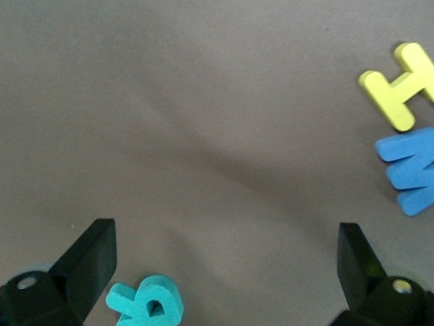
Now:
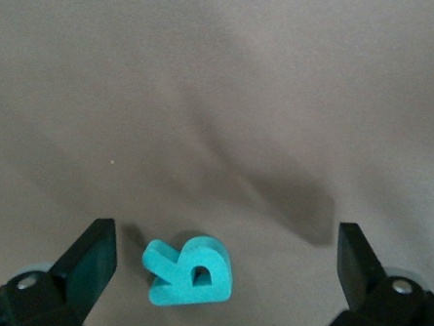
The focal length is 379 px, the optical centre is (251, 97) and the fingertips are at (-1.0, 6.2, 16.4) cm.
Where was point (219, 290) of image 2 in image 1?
[171, 318]
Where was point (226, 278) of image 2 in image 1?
[176, 309]
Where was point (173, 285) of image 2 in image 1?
[133, 318]
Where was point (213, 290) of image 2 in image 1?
[166, 318]
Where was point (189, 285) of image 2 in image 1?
[147, 316]
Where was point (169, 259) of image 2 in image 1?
[127, 297]
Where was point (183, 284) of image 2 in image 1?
[142, 316]
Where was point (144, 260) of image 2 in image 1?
[107, 301]
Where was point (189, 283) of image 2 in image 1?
[147, 315]
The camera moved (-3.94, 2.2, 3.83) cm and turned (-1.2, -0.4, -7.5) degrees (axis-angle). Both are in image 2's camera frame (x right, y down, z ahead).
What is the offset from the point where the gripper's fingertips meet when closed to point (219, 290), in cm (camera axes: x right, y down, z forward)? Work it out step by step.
Match in image 1: (171, 318)
Lens distortion: small
Corrected for the turn = (171, 318) rotated by (1.2, 0.4, 7.5) degrees = (147, 295)
Parallax in x = 147 - 219 = -72 px
Pixels from centre = 147 - 251 = -104 px
Depth = (focal length × move right - pixels from centre × move ahead) / parallax = (379 × (-3.94) - (-104) × 3.83) / (-72) = (-1493.26 - (-398.32)) / (-72) = -1094.94 / (-72) = 15.2 cm
Right of the camera = (x - centre x) × depth / focal length = (219 - 251) × 15.2 / 379 = -1.3 cm
Down from the camera = (y - centre y) × depth / focal length = (290 - 97) × 15.2 / 379 = 7.7 cm
Offset = (right, down, depth) - fingertips = (-1.3, 7.7, 15.2) - (-1.0, 6.2, 16.4) = (-0.3, 1.5, -1.2) cm
Between the fingers? maybe
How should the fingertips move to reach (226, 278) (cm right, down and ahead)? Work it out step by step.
Match in image 1: (176, 309)
Lens distortion: small
Corrected for the turn = (176, 309) rotated by (1.2, 0.4, 7.5) degrees = (153, 287)
Parallax in x = 153 - 226 = -73 px
Pixels from centre = 153 - 251 = -98 px
Depth = (focal length × move right - pixels from centre × move ahead) / parallax = (379 × (-3.94) - (-98) × 3.83) / (-73) = (-1493.26 - (-375.34)) / (-73) = -1117.92 / (-73) = 15.3 cm
Right of the camera = (x - centre x) × depth / focal length = (226 - 251) × 15.3 / 379 = -1.0 cm
Down from the camera = (y - centre y) × depth / focal length = (278 - 97) × 15.3 / 379 = 7.3 cm
Offset = (right, down, depth) - fingertips = (-1.0, 7.3, 15.3) - (-1.0, 6.2, 16.4) = (0.0, 1.1, -1.1) cm
Between the fingers? maybe
